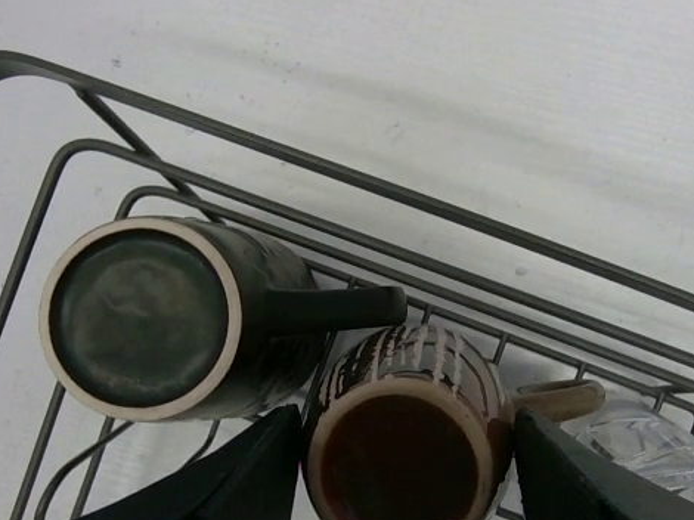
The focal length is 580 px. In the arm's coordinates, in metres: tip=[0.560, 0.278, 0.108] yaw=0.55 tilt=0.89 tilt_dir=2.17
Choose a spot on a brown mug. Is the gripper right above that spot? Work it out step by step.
Brown mug: pixel (406, 458)
Where the gripper would land: (403, 395)
Offset right in the picture ~ 0.002 m
Offset up in the picture ~ -0.013 m
Picture right, in the arm's axes = (cos(yaw), sin(yaw)) = (cos(0.55), sin(0.55)) = (0.853, 0.523)
Picture up, in the arm's axes = (-sin(yaw), cos(yaw)) = (-0.523, 0.853)
Move = offset right * picture right + offset up * picture up = 0.002 * (0.853, 0.523) + (-0.013) * (-0.523, 0.853) = (0.009, -0.010) m
New position = tip + move = (0.560, 0.278) + (0.009, -0.010) = (0.569, 0.268) m
Length of the move = sqrt(0.009**2 + (-0.010)**2) = 0.013 m
Lined up (within 0.02 m)? 0.013 < 0.02, so yes
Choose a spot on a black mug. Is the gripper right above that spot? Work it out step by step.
Black mug: pixel (148, 315)
Where the gripper would land: (403, 395)
Offset right in the picture ~ -0.061 m
Offset up in the picture ~ 0.021 m
Picture right, in the arm's axes = (cos(yaw), sin(yaw)) = (cos(0.55), sin(0.55)) = (0.853, 0.523)
Picture up, in the arm's axes = (-sin(yaw), cos(yaw)) = (-0.523, 0.853)
Move = offset right * picture right + offset up * picture up = -0.061 * (0.853, 0.523) + 0.021 * (-0.523, 0.853) = (-0.063, -0.014) m
New position = tip + move = (0.560, 0.278) + (-0.063, -0.014) = (0.497, 0.264) m
Length of the move = sqrt((-0.063)**2 + (-0.014)**2) = 0.065 m
Lined up (within 0.02 m)? 0.065 >= 0.02, so no
